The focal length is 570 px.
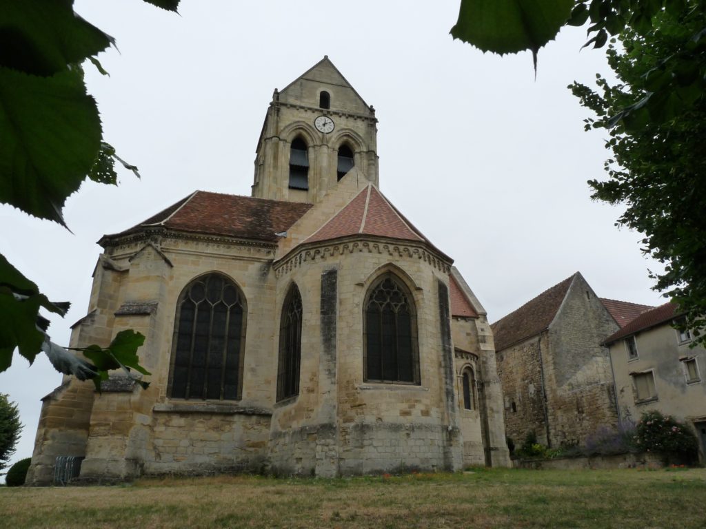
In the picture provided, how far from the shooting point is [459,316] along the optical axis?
2106 cm

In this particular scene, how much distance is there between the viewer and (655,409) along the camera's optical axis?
915 inches

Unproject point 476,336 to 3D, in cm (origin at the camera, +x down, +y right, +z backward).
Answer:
(265, 453, -2086)

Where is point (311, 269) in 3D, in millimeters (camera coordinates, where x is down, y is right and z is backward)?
(148, -1195, -16234)

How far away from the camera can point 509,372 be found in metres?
32.2

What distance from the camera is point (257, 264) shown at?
59.7ft

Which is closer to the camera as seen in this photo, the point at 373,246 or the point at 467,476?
the point at 467,476

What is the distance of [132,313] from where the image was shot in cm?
1598

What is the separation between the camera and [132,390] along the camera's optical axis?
1480 cm

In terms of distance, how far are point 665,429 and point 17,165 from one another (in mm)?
24571

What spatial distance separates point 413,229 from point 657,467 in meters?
12.1

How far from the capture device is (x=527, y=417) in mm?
29906

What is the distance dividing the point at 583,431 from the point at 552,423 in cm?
174

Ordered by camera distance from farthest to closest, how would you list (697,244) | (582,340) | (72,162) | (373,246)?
1. (582,340)
2. (373,246)
3. (697,244)
4. (72,162)

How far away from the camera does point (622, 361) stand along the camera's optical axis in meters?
25.6

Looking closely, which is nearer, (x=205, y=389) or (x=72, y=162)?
(x=72, y=162)

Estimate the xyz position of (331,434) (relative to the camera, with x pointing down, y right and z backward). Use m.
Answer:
(4.18, -0.53, -13.90)

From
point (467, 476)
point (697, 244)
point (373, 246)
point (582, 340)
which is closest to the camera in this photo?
point (697, 244)

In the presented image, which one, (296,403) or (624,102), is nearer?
(624,102)

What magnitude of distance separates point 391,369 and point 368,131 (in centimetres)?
1798

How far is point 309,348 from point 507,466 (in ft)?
29.9

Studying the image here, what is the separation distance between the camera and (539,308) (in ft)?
106

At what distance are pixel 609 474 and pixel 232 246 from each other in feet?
41.0
